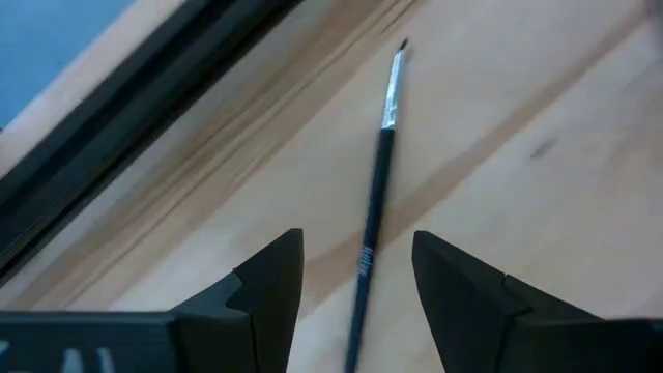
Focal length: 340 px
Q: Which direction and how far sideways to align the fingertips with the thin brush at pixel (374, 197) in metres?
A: Right by 0.006 metres
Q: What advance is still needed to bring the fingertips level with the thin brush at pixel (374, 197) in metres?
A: 0.027 metres
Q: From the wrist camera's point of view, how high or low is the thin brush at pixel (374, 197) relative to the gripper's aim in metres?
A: Up by 0.007 metres
